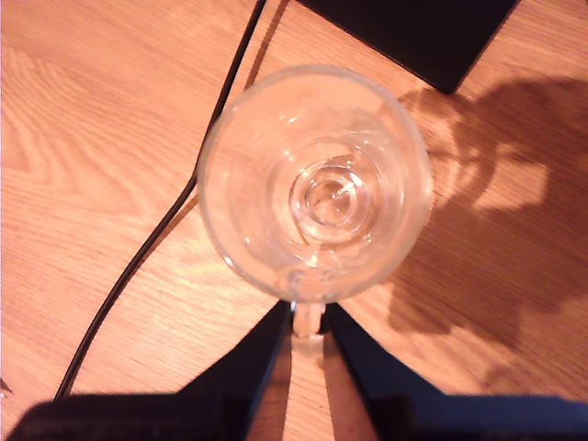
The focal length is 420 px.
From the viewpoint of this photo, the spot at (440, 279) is 9 in away.
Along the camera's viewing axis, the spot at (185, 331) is 9 in out.
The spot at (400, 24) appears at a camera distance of 9 in.
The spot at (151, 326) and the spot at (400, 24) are 8 in apart.
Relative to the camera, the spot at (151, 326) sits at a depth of 9 in.
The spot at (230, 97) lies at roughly 9 in from the camera.
